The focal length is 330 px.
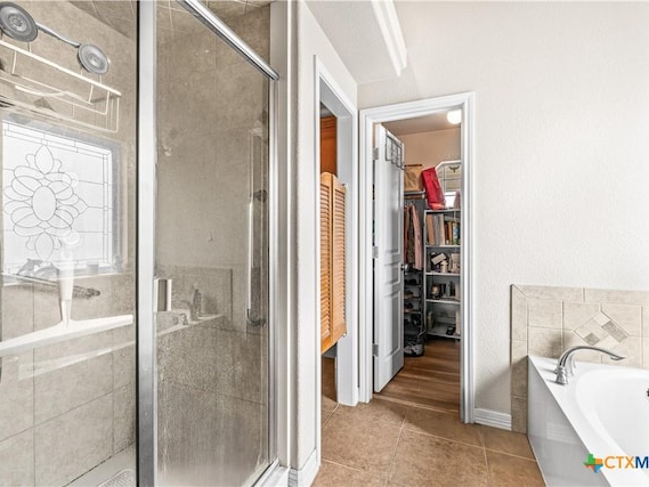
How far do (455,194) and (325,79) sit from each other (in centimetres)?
252

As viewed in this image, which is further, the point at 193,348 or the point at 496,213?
the point at 496,213

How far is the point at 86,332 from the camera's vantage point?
1.17 meters

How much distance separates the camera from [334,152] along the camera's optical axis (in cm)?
300

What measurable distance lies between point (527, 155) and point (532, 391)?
55.1 inches

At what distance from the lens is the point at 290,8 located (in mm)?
1513

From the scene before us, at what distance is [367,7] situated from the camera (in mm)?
1631

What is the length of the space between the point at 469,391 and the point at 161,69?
2.36m

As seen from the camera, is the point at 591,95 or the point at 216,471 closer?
the point at 216,471

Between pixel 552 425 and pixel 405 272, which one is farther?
pixel 405 272

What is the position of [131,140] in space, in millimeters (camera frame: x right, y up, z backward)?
(-599, 318, -1017)

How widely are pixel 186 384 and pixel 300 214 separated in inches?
32.9

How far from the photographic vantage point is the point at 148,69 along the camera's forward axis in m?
0.98

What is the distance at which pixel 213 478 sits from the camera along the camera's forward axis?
1.27 metres

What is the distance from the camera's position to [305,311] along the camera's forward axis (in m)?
1.62

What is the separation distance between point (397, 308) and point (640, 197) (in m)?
1.72

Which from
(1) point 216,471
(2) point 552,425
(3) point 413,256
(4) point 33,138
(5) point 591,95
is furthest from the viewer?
(3) point 413,256

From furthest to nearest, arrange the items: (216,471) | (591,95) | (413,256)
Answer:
(413,256)
(591,95)
(216,471)

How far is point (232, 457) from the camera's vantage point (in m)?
1.35

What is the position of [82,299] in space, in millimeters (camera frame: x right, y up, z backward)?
(-848, -196, -1146)

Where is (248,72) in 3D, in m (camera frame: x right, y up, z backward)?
(-0.33, 0.73, -1.41)

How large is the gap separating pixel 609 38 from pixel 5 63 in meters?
2.80

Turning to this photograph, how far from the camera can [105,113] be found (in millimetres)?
1138
